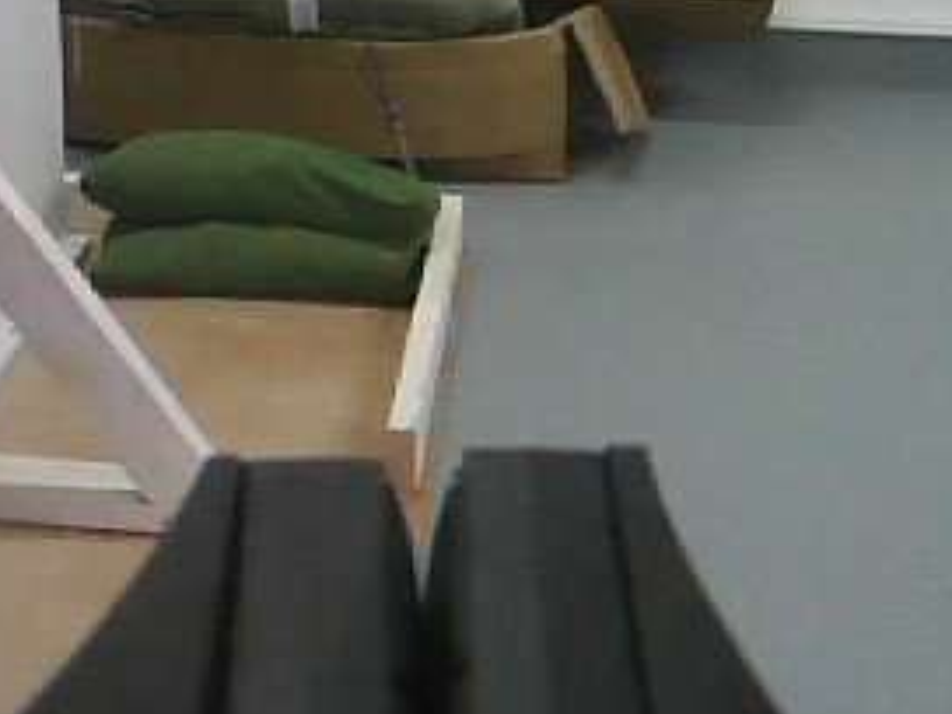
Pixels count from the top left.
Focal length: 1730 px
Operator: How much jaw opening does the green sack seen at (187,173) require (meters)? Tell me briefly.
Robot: Best guess: 0.12 metres.
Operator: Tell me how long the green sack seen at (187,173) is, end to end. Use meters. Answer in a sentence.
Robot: It's about 0.45 metres long.
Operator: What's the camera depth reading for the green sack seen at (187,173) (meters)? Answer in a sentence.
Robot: The depth is 2.27 metres.
